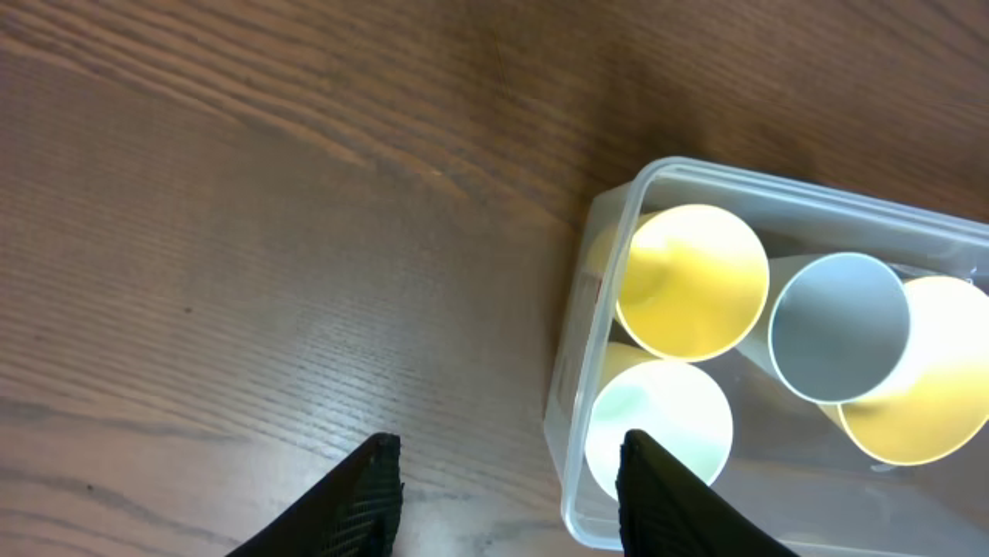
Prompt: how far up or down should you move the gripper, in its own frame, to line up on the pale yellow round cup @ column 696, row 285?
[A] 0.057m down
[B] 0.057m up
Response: A

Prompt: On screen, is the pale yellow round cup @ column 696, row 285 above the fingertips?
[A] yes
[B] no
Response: A

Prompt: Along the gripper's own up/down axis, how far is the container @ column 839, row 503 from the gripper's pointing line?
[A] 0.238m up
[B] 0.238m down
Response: B

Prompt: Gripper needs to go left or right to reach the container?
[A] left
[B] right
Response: B

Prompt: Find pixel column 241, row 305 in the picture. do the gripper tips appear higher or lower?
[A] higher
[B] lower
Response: B

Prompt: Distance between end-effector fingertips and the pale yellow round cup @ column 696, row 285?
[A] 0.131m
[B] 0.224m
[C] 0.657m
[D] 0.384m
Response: B

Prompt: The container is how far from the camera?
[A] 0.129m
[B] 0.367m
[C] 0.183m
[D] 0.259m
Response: B

